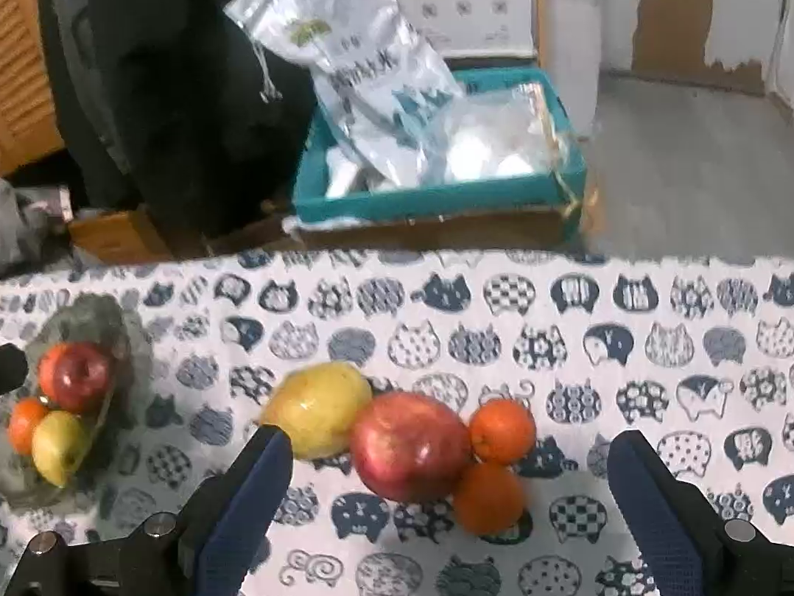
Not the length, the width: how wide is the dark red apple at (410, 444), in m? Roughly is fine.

0.07 metres

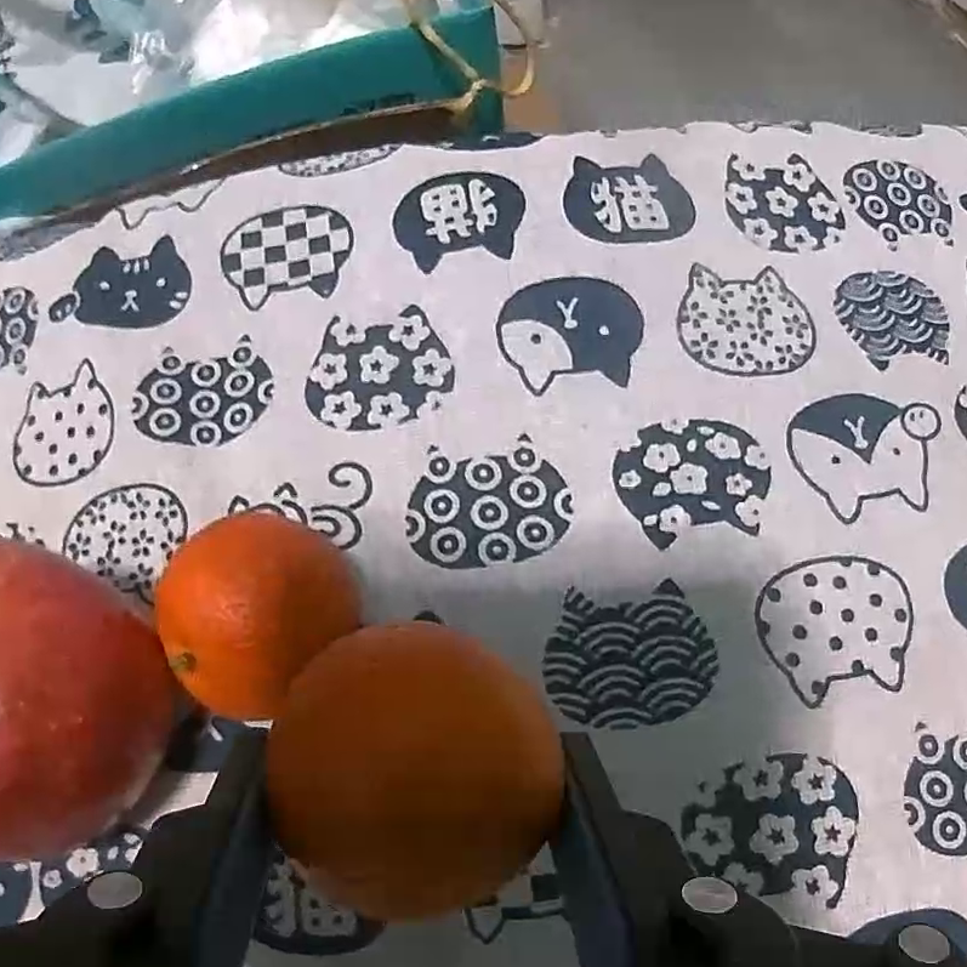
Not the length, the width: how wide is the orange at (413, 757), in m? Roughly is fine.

0.04 metres

